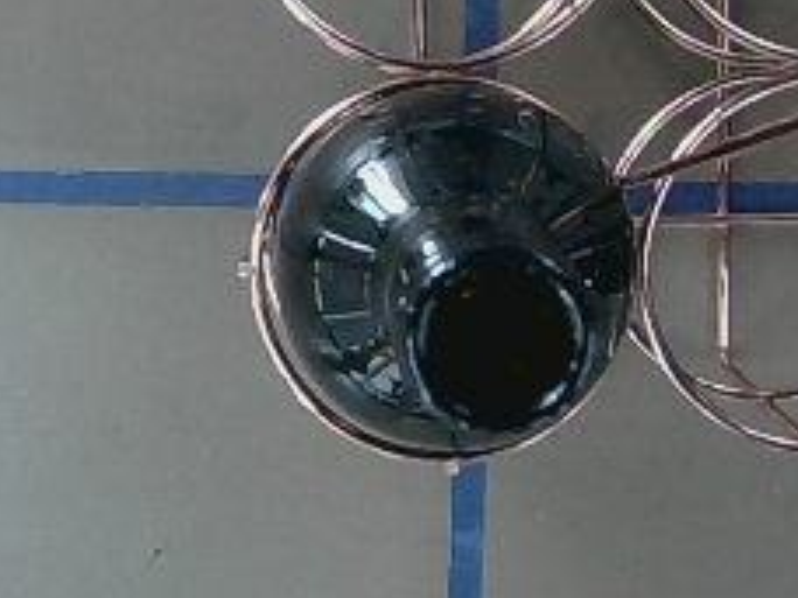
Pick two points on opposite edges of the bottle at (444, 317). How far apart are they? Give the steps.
Actual size ≈ 7.5 cm
Edge pixels: (444, 78), (444, 456)
Size in pixels = 456 - 78 = 378 px
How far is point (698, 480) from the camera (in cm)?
48.4
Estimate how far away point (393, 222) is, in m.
0.298
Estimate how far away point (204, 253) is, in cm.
47.4
